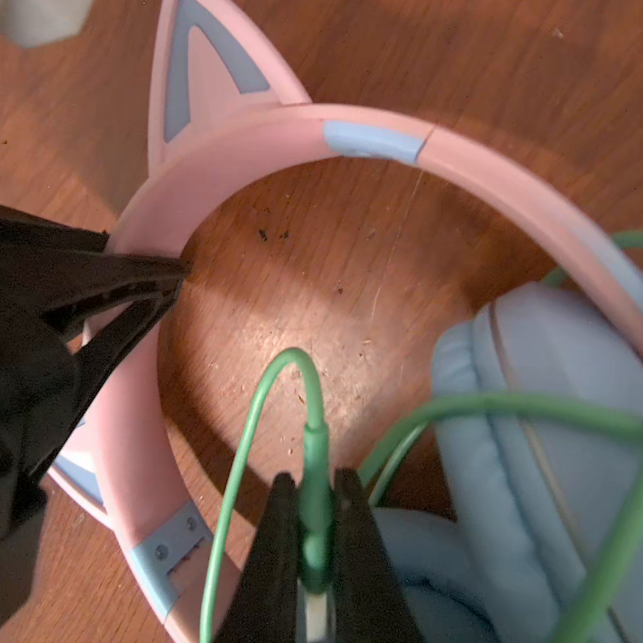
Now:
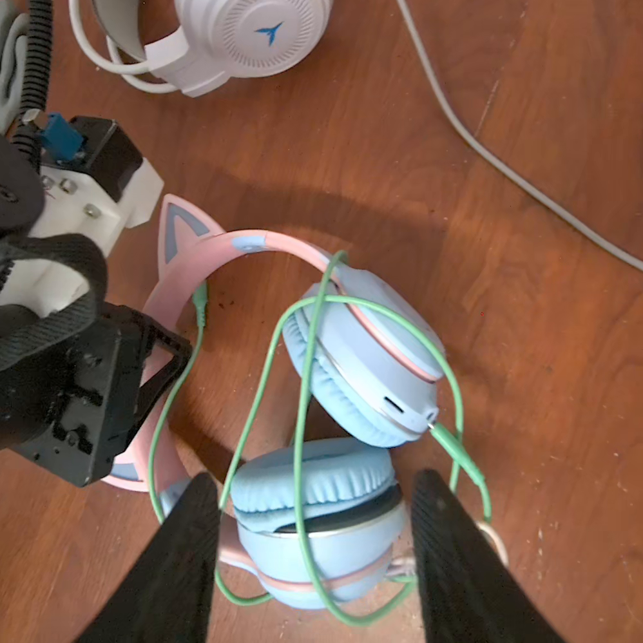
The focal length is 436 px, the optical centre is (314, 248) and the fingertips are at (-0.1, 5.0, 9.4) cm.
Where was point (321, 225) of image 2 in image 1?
[518, 115]
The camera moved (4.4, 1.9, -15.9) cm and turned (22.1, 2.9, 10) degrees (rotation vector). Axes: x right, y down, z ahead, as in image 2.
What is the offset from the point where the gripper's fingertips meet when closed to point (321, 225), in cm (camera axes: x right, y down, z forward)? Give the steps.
Same point in image 1: (518, 115)
Lens distortion: small
Corrected for the turn = (518, 115) rotated by (-22.1, -2.9, -10) degrees = (472, 258)
Disparity in x = 472 - 321 = 151 px
Pixels from centre = 472 - 314 = 158 px
Depth = (focal length * move right - pixels from centre * move ahead) / disparity = (436 * 4.4 - 158 * (-15.9)) / 151 = (1918.4 - (-2512.2)) / 151 = 4430.6 / 151 = 29.3 cm
Right of the camera = (x - centre x) * depth / focal length = (321 - 314) * 29.3 / 436 = 0.5 cm
Down from the camera = (y - centre y) * depth / focal length = (225 - 248) * 29.3 / 436 = -1.5 cm
From the fingertips = (right, down, depth) - fingertips = (0.5, -1.5, 29.3) - (-0.1, 5.0, 9.4) = (0.6, -6.5, 19.9) cm
Between the fingers? no
